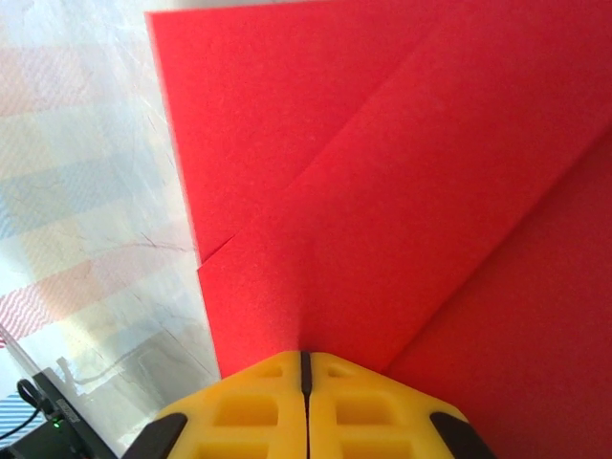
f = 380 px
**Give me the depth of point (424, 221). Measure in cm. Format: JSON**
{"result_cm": 5.9}

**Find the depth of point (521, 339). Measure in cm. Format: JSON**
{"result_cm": 5.7}

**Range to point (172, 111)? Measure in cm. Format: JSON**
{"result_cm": 9.0}

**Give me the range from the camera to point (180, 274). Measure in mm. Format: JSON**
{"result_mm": 122}

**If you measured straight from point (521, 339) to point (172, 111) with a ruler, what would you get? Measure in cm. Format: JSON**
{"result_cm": 8.6}

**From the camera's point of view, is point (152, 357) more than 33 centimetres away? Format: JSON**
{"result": false}

